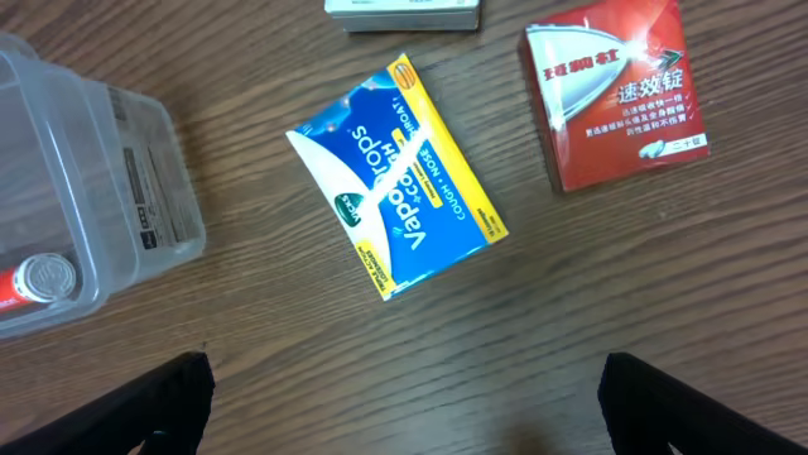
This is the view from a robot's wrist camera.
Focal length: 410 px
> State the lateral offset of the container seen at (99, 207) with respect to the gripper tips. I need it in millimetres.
143 to the left
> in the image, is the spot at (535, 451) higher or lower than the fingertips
lower
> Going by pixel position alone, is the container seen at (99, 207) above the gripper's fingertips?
yes
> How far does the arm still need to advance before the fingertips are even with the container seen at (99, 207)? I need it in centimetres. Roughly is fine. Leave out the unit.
10
